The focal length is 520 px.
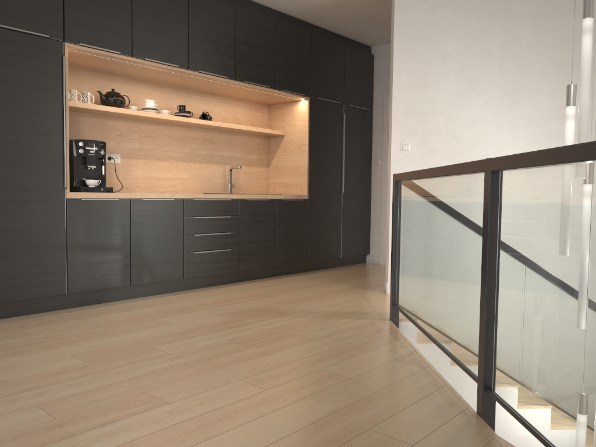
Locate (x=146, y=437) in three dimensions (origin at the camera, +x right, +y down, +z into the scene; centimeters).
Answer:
(-53, 75, 180)

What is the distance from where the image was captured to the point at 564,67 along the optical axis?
4471mm

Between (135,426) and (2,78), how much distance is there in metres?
2.58

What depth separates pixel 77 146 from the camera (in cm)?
384

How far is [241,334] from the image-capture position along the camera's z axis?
123 inches

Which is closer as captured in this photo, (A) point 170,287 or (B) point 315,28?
(A) point 170,287

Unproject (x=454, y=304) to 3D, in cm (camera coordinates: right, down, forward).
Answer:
(72, 37, 238)

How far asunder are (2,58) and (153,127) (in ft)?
5.31

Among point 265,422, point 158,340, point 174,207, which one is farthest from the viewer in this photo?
point 174,207

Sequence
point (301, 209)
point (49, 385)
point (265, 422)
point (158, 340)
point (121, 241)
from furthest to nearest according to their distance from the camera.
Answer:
point (301, 209), point (121, 241), point (158, 340), point (49, 385), point (265, 422)

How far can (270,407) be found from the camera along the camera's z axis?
6.80 ft

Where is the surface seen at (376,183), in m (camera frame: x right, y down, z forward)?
(0.98, -0.50, 6.44)

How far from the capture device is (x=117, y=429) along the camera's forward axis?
186cm

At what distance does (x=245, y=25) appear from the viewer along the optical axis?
4832 millimetres

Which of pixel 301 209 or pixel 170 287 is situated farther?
pixel 301 209

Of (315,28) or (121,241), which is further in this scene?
(315,28)

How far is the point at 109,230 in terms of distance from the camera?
3.92 m

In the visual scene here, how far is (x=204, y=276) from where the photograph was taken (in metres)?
4.67

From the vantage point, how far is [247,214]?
16.3 feet

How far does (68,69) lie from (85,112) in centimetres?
36

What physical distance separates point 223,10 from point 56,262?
2604mm

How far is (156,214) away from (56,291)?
3.17 feet

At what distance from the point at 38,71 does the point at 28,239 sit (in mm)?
1135
